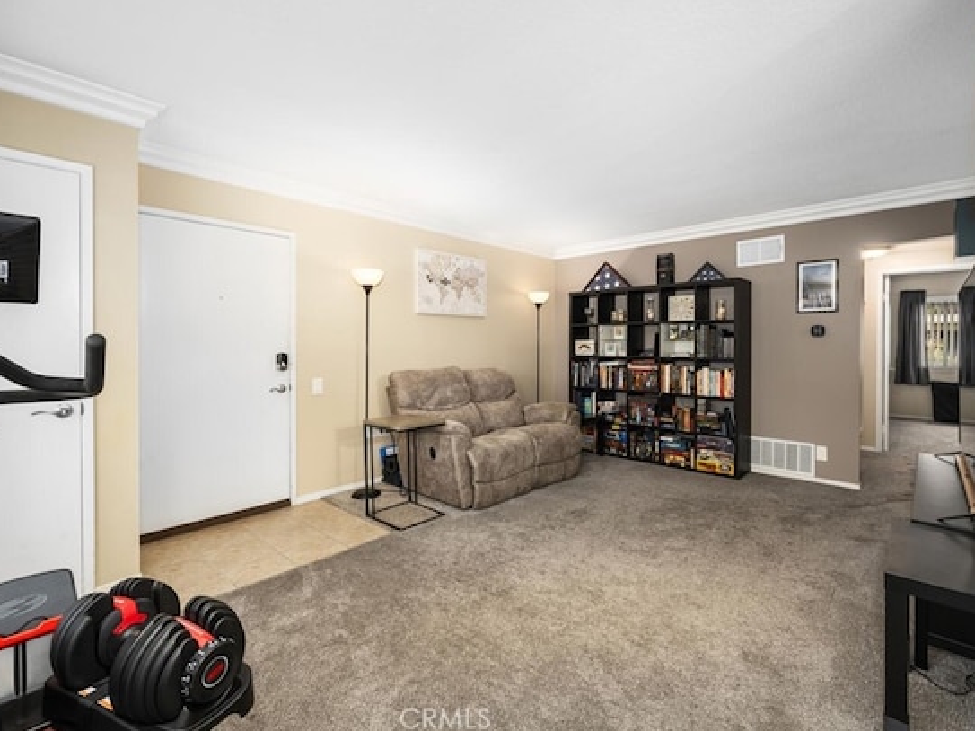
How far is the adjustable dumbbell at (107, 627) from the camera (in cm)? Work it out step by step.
Edge pixels: (58, 683), (170, 585)
True size: about 27.5 cm
Apparent size = sqrt((170 - 58)^2 + (683 - 585)^2) = 149 px
Focal length: about 510 px
Depth = focal length * true size / apparent size = 510 * 27.5 / 149 = 94.1 cm
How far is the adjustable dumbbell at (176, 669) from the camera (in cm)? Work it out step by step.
Edge pixels: (110, 664), (243, 664)
True size: about 23.0 cm
Apparent size = 243 - 110 = 133 px
Depth = focal length * true size / apparent size = 510 * 23.0 / 133 = 88.2 cm
